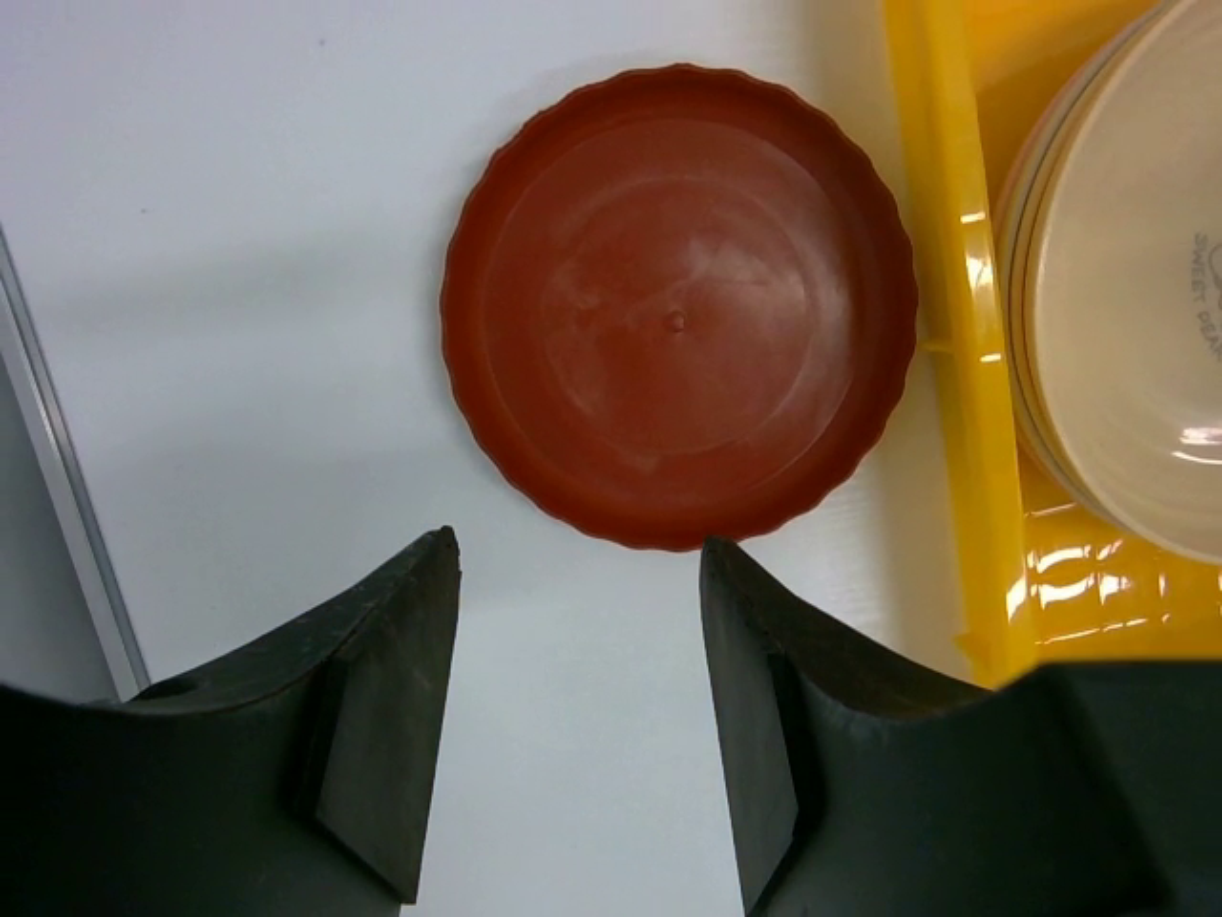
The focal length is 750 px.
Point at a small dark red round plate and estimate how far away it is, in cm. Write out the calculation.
Location: (680, 287)
Opposite edges: (444, 351), (910, 261)
Size in the image = √((910 - 444)² + (351 - 261)²) = 475 px
Actual size ≈ 17.4 cm
Depth = focal length · actual size / size in the image = 750 · 17.4 / 475 = 27.5 cm
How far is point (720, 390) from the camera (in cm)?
29.3
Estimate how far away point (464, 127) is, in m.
0.272
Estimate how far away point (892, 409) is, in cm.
27.9
